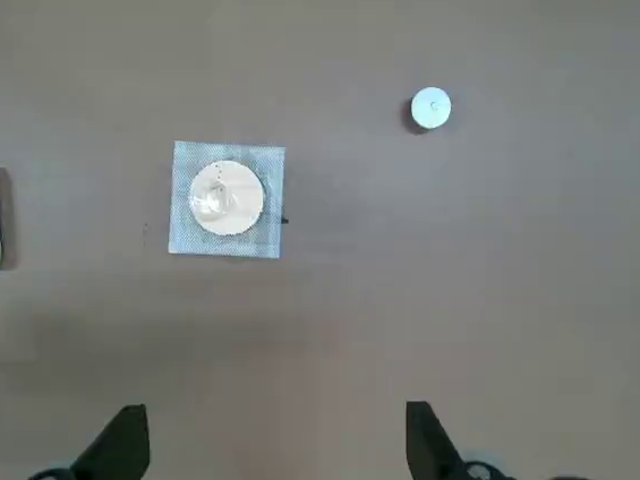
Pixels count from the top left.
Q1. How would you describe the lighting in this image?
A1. The lighting is soft and somewhat dim, with faint shadows and dull reflections on the surface.

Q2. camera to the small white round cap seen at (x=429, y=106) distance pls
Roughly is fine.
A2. about 23 inches

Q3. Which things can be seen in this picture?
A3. A light blue square with a white disc on it, a small round white object, two black gripper fingers and a dark shape cut off at the left edge.

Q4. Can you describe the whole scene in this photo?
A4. The camera looks down on a plain greyish-brown surface with a light blue textured square that has a white disc in its middle. A small round white object sits apart from it toward the upper right. Two black gripper fingers reach in from the bottom edge, and part of a dark shape shows at the left edge.

